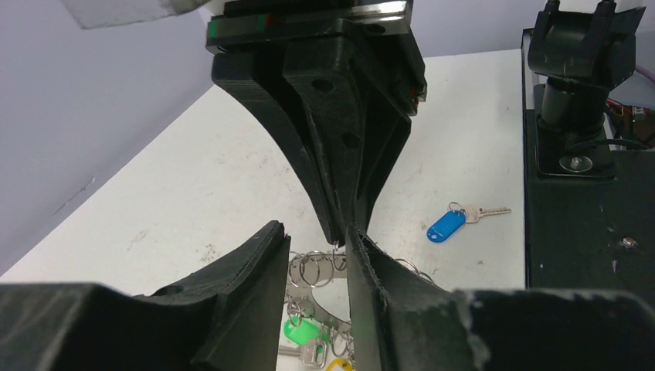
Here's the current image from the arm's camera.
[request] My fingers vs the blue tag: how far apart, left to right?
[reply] Approximately 5.5 in to the right.
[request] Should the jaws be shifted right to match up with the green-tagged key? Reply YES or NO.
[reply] NO
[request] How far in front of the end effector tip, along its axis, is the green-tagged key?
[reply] It's 0.4 in.
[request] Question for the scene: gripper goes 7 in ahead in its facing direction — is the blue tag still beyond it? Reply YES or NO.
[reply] NO
